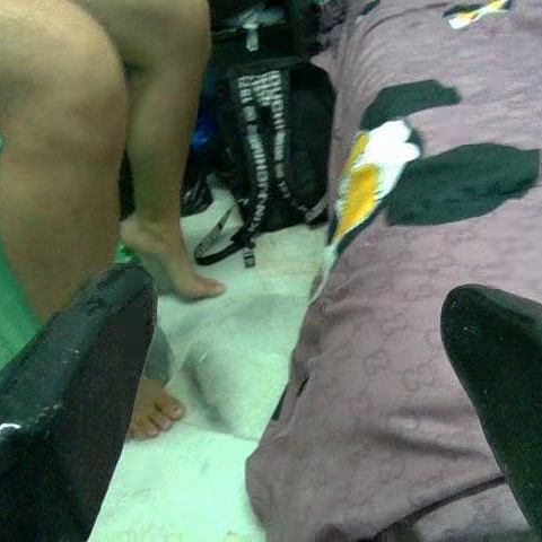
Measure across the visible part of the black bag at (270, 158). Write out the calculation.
Actual span: about 37.5 cm
Endpoints: (260, 233), (285, 59)
Span in pixels = sqrt((285 - 260)^2 + (233 - 59)^2) = 176 px
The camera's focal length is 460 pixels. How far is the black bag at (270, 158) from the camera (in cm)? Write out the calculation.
Depth = focal length * actual span / span in pixels = 460 * 37.5 / 176 = 98.0 cm
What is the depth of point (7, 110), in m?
0.385
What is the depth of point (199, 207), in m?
1.194
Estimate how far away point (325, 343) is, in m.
0.262
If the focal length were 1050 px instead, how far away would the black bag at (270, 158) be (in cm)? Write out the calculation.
Depth = focal length * actual span / span in pixels = 1050 * 37.5 / 176 = 223.7 cm
